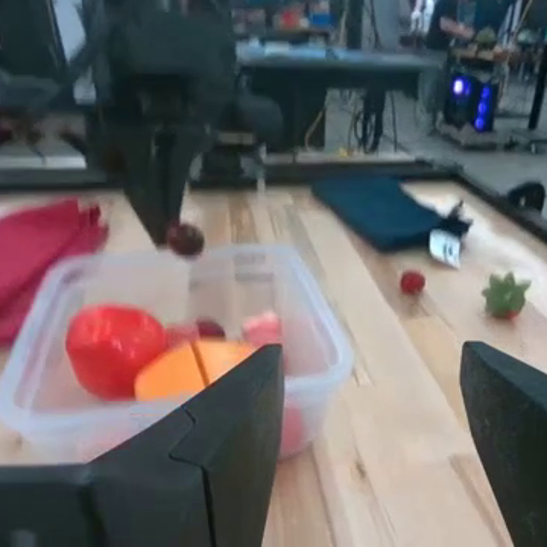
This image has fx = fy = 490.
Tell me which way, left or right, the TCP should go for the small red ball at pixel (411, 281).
right
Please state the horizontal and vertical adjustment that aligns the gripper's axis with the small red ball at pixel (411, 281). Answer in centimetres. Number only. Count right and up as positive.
[6.6, -11.0]
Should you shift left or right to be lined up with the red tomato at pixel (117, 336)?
left
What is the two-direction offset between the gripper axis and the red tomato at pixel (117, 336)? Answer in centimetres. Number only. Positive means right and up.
[-13.5, -8.1]
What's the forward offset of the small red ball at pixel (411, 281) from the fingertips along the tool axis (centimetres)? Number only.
33.1
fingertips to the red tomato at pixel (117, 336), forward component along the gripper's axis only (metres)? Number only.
0.165
